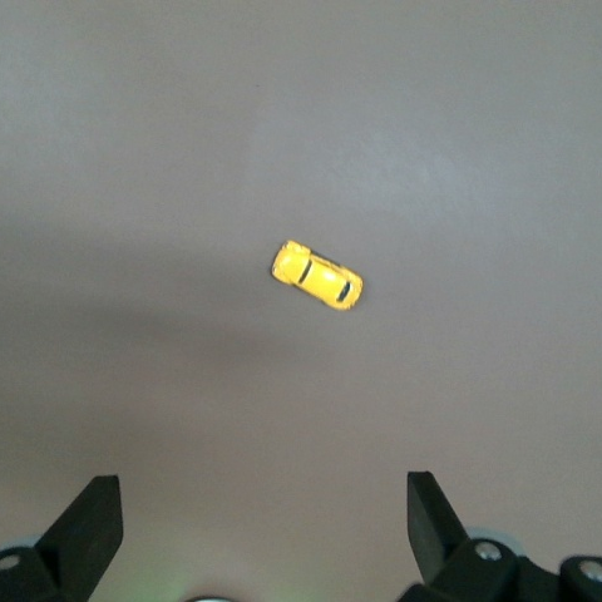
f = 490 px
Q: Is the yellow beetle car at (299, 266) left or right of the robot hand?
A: right
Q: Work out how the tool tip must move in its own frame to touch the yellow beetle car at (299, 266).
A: right: 1.6 centimetres, then up: 5.6 centimetres, then forward: 38.6 centimetres
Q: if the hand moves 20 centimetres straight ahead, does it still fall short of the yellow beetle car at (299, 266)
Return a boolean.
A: true
